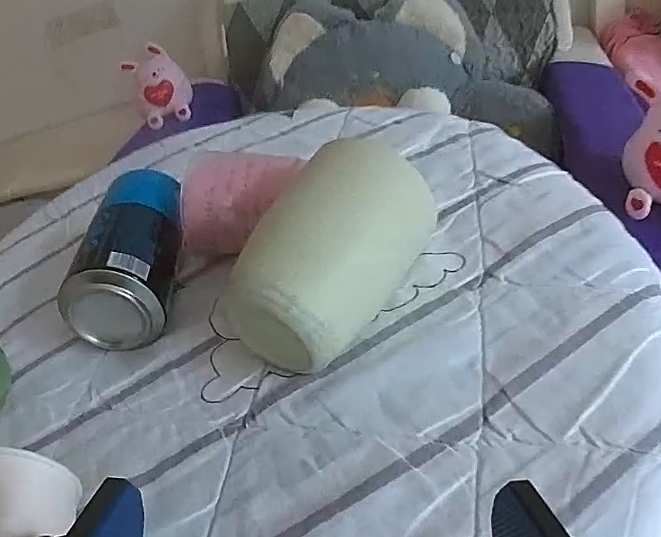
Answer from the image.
Depth to pixel (x=579, y=449), please. Use cm. Answer: 19.0
Find the distance between pixel (x=9, y=386) and the camera. Use cm. Answer: 28.9
Is pixel (x=1, y=178) more distant from the camera than 50 centimetres? Yes or no? Answer: yes
